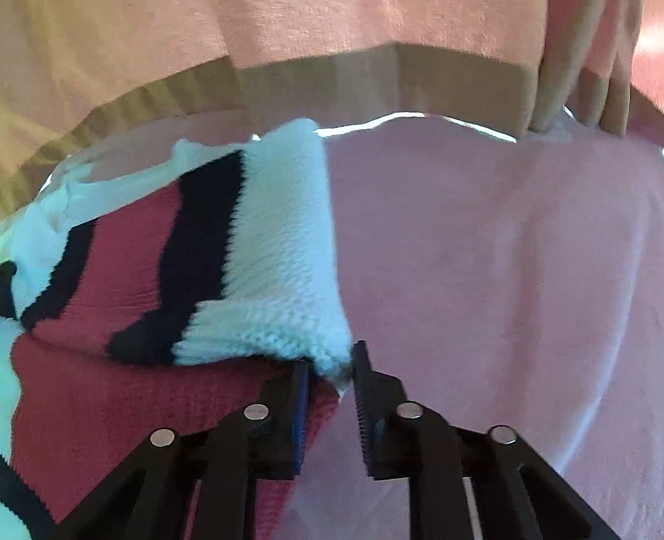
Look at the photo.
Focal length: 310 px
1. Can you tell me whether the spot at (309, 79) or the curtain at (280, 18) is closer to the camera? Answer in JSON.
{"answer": "curtain at (280, 18)"}
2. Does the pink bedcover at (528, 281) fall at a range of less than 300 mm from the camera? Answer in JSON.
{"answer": true}
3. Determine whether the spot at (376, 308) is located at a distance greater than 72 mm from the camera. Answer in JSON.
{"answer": true}
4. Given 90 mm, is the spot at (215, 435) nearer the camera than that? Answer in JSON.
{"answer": true}
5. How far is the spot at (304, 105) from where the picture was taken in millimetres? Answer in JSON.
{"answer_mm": 228}
